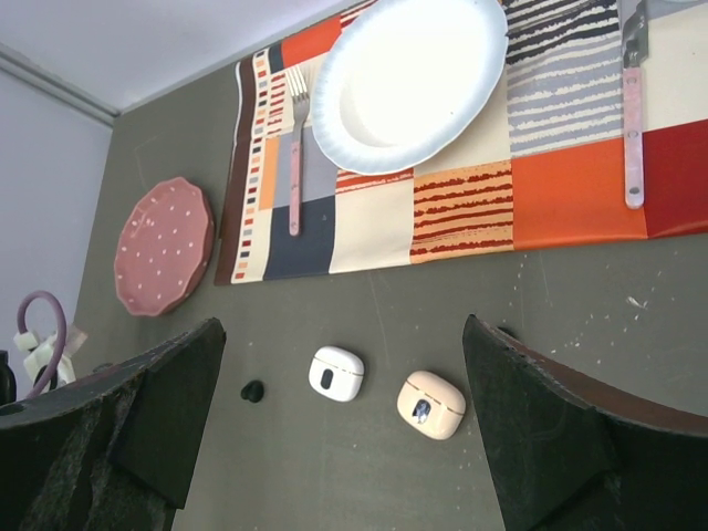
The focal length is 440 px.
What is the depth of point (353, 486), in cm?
38.4
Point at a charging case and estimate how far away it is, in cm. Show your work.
Pixel: (335, 370)
Opposite edges: (327, 396), (345, 351)
Apparent span = sqrt((345 - 327)^2 + (396 - 351)^2) = 48 px
True span: about 4.4 cm
Depth = focal length * true span / apparent span = 440 * 4.4 / 48 = 40.3 cm
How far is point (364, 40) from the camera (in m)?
0.463
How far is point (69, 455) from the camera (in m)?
0.067
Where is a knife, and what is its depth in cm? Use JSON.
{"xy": [635, 27], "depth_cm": 34.7}
